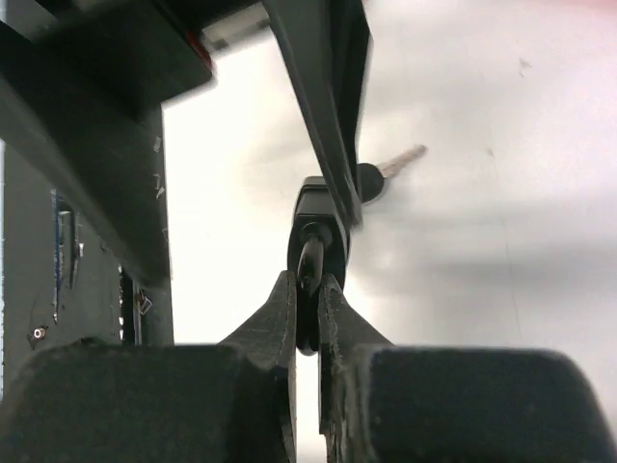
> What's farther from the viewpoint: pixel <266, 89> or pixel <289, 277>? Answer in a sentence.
Ranking pixel <266, 89> and pixel <289, 277> by depth, the farther comes out as pixel <266, 89>.
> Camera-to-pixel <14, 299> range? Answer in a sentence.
In this image, the depth of pixel <14, 299> is roughly 31.9 cm.
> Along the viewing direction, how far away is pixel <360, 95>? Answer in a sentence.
Looking through the camera, pixel <360, 95> is about 14.2 cm away.
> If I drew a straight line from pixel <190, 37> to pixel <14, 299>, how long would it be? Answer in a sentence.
The straight-line distance between pixel <190, 37> and pixel <14, 299> is 30.4 cm.
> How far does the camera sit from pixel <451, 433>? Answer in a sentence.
From where the picture was taken, pixel <451, 433> is about 3.0 cm away.
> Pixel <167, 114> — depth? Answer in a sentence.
Seen from the camera, pixel <167, 114> lies at a depth of 30.4 cm.
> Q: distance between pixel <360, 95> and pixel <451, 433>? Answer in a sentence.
The actual distance between pixel <360, 95> and pixel <451, 433> is close to 13.2 cm.
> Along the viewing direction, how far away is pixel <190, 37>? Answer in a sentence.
From the viewpoint of this photo, pixel <190, 37> is 13.9 cm away.
